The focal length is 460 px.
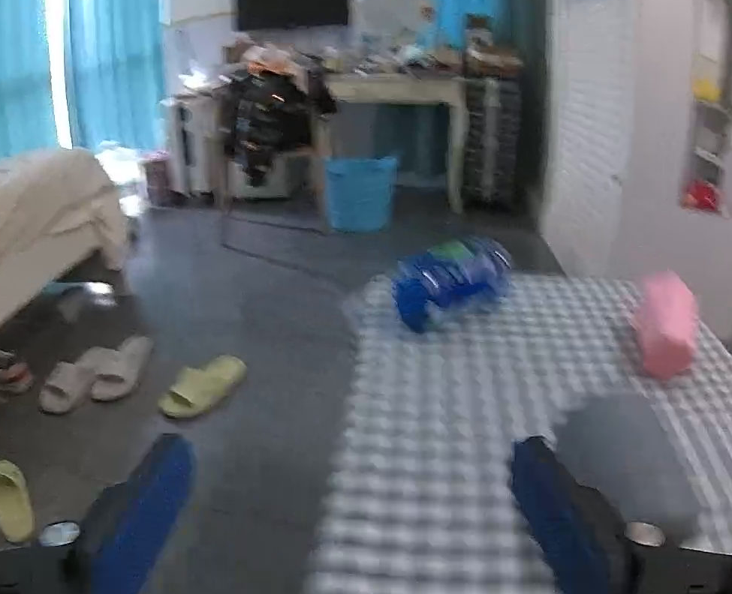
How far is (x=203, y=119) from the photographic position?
2.327 meters

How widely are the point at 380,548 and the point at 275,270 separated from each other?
1.566 metres

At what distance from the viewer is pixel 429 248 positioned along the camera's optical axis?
6.280ft

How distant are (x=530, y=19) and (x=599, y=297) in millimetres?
2360

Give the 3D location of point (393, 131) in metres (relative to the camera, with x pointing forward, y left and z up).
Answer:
(2.587, -0.161, 0.968)

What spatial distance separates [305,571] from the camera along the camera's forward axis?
695mm

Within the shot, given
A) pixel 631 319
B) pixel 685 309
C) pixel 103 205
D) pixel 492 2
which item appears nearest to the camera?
pixel 685 309

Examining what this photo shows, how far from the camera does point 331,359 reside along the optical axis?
1240 mm

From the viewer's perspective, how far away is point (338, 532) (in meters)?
0.244

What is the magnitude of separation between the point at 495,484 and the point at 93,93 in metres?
3.692

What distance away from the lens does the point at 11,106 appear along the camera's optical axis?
224.7 cm

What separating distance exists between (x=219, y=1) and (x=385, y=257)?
203.2cm

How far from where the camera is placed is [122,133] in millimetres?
2933

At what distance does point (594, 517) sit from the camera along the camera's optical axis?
2.87 inches

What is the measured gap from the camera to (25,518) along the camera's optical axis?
0.693 meters

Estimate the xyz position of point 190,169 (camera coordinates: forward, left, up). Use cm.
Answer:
(251.6, 102.6, 76.2)

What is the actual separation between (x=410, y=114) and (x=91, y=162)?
1.775m

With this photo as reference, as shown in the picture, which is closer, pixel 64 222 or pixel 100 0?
pixel 64 222

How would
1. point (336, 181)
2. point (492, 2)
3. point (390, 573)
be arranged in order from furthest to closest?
point (492, 2) > point (336, 181) > point (390, 573)

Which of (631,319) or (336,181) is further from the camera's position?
(336,181)

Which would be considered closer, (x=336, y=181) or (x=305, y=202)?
(x=336, y=181)

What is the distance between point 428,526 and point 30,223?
132.1 cm

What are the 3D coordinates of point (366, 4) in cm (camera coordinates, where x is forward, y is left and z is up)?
(221.4, -1.7, 164.0)
